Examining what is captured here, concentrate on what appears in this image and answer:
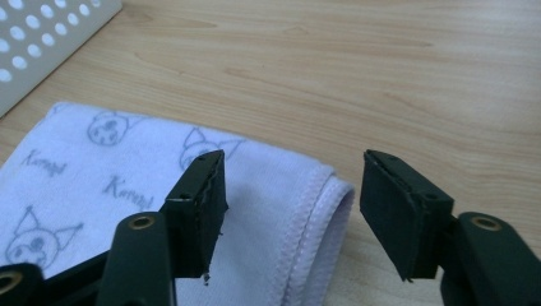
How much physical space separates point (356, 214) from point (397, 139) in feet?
0.17

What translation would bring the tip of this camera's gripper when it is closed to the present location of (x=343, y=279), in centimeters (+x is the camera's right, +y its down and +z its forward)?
(2.4, 5.0, 1.0)

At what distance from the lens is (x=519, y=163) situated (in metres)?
0.14

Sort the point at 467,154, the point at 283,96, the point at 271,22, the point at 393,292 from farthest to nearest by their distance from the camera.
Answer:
the point at 271,22, the point at 283,96, the point at 467,154, the point at 393,292

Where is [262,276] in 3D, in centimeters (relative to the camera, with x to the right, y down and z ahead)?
(-0.3, 4.2, 9.4)

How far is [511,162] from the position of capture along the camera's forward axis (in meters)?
0.14

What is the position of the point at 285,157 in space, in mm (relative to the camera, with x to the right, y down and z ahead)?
(6, 2, 114)

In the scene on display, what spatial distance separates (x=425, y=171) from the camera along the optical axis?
0.15 metres

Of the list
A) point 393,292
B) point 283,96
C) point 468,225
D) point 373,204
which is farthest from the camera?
point 283,96

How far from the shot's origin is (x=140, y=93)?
20.9cm

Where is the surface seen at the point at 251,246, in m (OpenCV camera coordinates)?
(-0.006, 0.034, 0.099)

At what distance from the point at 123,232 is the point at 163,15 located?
26.7 cm

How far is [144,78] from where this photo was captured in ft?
0.72

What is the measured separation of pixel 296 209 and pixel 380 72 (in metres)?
0.14

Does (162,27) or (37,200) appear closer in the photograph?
(37,200)

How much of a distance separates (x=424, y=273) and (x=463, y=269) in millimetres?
12

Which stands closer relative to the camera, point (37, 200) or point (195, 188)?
point (195, 188)

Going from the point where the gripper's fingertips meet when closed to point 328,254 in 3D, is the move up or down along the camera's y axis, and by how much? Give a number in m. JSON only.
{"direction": "down", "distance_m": 0.031}

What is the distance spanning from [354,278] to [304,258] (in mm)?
45

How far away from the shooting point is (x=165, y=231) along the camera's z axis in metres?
0.06

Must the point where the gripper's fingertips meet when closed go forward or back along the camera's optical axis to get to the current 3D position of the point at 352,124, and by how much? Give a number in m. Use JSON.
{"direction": "forward", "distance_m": 0.056}

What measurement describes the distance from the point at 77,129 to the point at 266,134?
10.0 centimetres

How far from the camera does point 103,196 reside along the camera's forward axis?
122 millimetres

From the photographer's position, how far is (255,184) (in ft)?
0.36

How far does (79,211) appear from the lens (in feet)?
0.40

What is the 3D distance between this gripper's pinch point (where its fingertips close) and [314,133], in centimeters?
6.2
